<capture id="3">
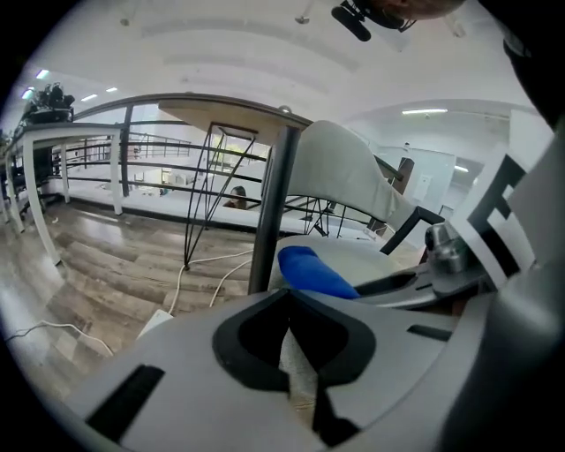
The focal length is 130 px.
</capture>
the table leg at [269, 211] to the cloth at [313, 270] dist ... 3 inches
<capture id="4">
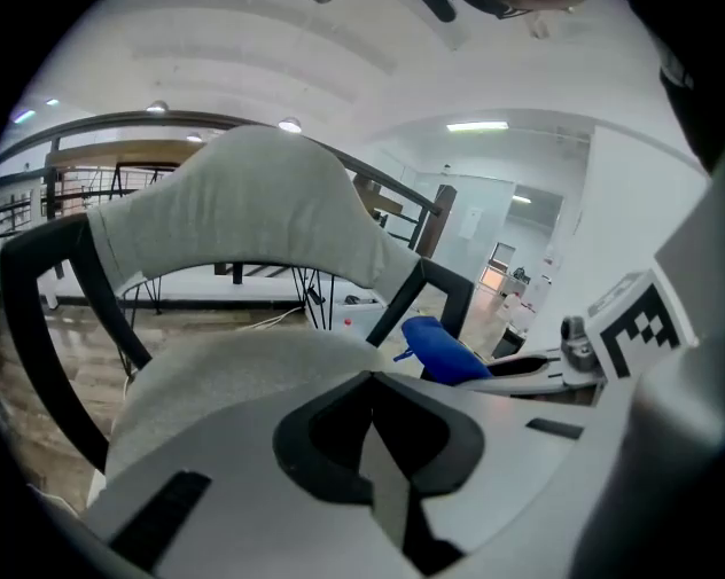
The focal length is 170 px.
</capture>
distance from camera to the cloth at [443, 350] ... 6 inches
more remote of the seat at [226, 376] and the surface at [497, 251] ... The surface at [497, 251]
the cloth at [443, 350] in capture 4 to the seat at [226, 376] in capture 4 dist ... 10 inches
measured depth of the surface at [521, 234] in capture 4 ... 169 inches
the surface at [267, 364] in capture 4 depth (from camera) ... 9 inches
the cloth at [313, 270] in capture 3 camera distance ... 5 inches
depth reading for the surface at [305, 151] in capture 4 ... 11 inches
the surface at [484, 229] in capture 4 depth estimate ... 110 inches
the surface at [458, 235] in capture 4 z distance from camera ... 126 inches
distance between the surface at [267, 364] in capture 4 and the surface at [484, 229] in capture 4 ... 148 inches
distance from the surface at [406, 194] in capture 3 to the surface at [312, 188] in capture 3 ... 153 inches
